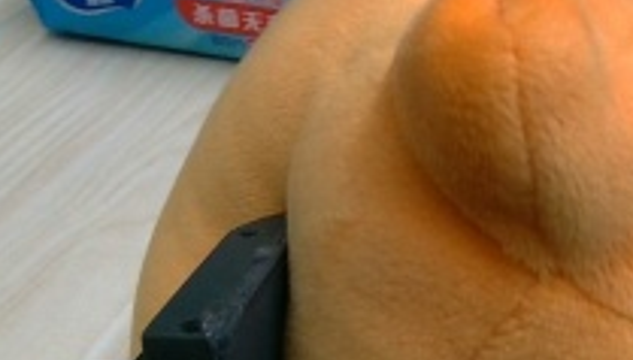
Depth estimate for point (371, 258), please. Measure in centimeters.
The camera is 7.5 cm from point (371, 258).
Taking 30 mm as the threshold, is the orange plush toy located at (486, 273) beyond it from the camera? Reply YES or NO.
YES.
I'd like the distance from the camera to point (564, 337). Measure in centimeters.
6.5 cm, roughly.
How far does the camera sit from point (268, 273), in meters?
About 0.081 m.
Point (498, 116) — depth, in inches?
Its depth is about 2.6 in.
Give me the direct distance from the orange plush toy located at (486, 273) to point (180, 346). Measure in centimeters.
approx 3.2 cm
